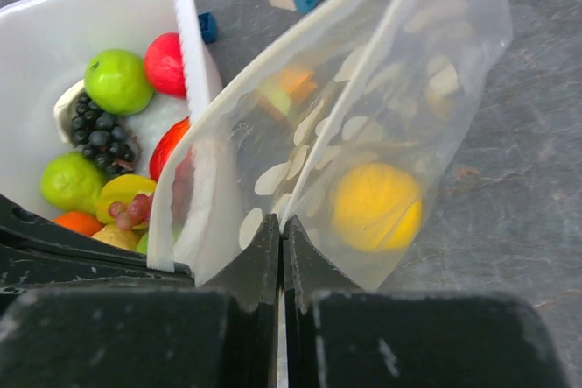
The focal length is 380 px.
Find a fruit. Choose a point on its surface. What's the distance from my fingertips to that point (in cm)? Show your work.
Where the fingertips would meet: at (282, 221), depth ≈ 15.0 cm
Fruit: at (119, 89), depth ≈ 44.2 cm
Ahead = object depth - fingertip depth = 44.2 - 15.0 = 29.2 cm
Right of the fingertips ≈ -19.4 cm
Down from the fingertips ≈ -12.2 cm
Distance = sqrt(ahead^2 + right^2 + down^2) = sqrt(29.2^2 + (-19.4)^2 + (-12.2)^2) = 37.1 cm
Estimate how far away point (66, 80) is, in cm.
49.2
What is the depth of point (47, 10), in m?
0.413
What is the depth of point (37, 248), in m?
0.143
